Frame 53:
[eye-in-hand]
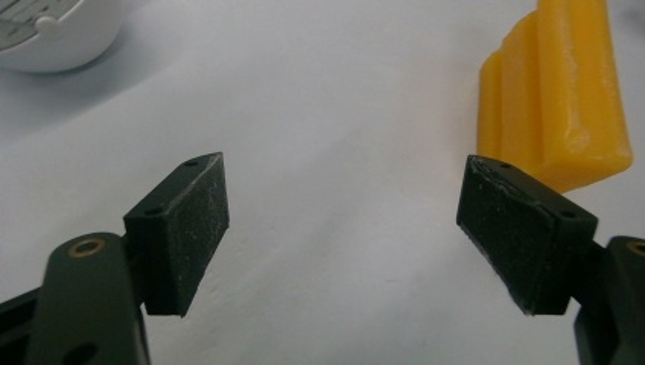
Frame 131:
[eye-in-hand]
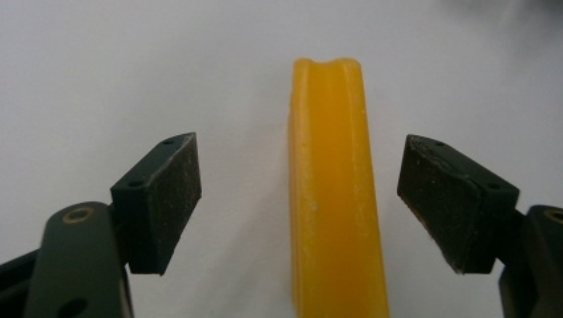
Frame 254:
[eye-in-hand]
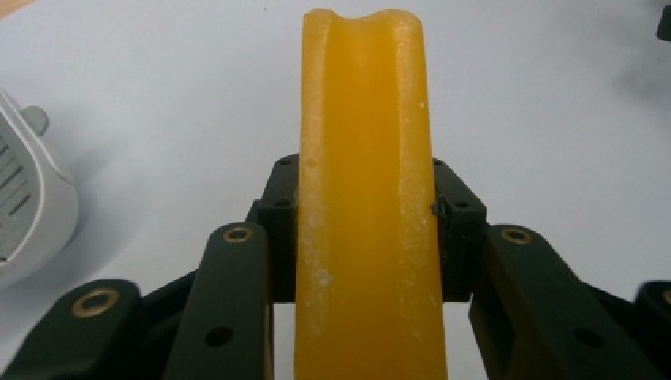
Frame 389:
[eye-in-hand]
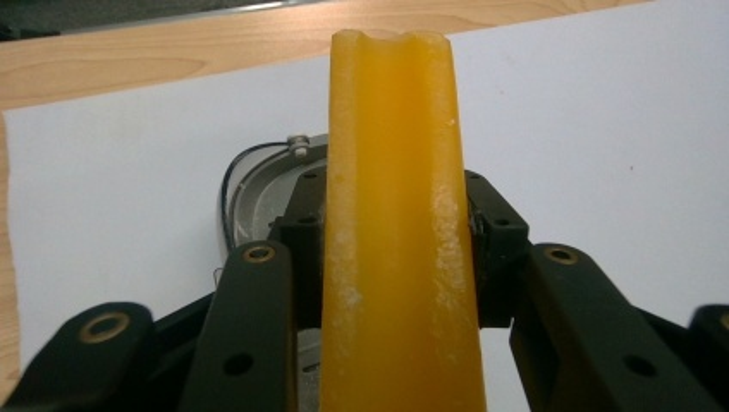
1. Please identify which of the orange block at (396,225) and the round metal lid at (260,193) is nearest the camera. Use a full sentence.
In this photo, of the orange block at (396,225) and the round metal lid at (260,193), the one closer to the camera is the orange block.
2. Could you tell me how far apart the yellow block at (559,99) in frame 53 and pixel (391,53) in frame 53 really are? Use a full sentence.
The segment joining the yellow block at (559,99) in frame 53 and pixel (391,53) in frame 53 has a length of 11.4cm.
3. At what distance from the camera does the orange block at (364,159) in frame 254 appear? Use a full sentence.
From where the picture was taken, the orange block at (364,159) in frame 254 is about 8.3cm away.
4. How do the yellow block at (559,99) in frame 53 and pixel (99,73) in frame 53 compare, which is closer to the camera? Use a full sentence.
The nearer to the camera, of the yellow block at (559,99) in frame 53 and pixel (99,73) in frame 53, is the yellow block at (559,99) in frame 53.
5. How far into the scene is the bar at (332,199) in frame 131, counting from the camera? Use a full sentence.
The bar at (332,199) in frame 131 lies at roughly 10.7cm from the camera.
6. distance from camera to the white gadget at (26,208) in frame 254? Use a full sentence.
Looking through the camera, the white gadget at (26,208) in frame 254 is about 17.5cm away.
